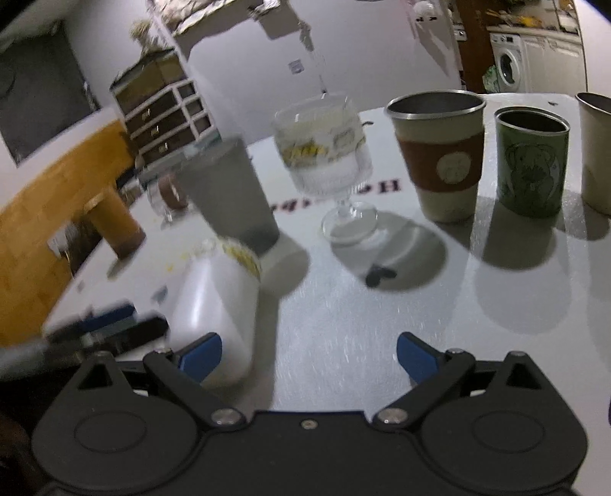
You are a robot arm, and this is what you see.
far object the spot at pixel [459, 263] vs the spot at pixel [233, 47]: the spot at pixel [233, 47]
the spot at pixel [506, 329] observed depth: 14.5 cm
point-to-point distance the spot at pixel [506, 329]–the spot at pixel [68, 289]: 76.5 cm
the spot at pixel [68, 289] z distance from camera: 47.8 cm
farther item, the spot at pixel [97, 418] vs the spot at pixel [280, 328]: the spot at pixel [280, 328]
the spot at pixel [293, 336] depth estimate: 20.3 cm
